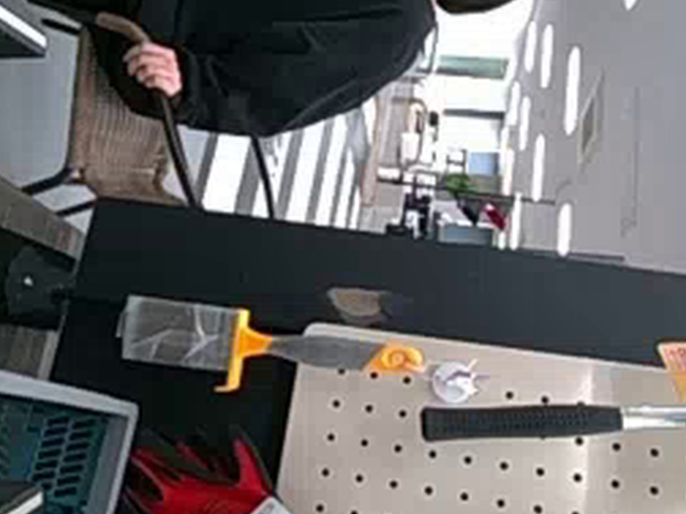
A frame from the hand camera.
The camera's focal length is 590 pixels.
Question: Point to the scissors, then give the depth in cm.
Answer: Not in view.

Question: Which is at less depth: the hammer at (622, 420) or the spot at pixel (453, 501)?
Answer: hammer at (622, 420)

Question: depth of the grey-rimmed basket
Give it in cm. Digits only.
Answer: 45.8

